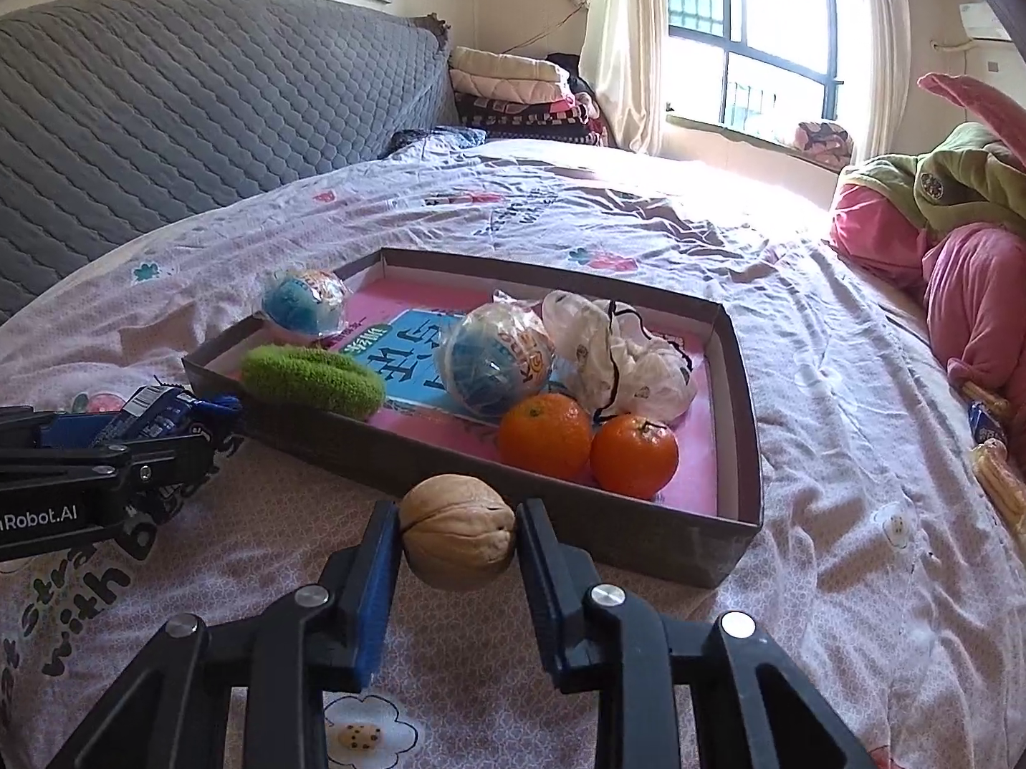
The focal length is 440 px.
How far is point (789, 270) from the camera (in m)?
0.438
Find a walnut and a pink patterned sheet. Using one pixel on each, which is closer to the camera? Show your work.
Walnut: pixel (458, 531), depth ≈ 10.6 cm
Pink patterned sheet: pixel (824, 364), depth ≈ 27.7 cm
Comparison: 10.6 < 27.7
Closer to the camera: walnut
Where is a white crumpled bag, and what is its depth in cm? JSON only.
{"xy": [617, 356], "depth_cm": 18.2}
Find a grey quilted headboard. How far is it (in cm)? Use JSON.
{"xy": [143, 112], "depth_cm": 51.2}
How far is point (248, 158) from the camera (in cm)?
77.7
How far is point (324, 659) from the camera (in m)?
0.064
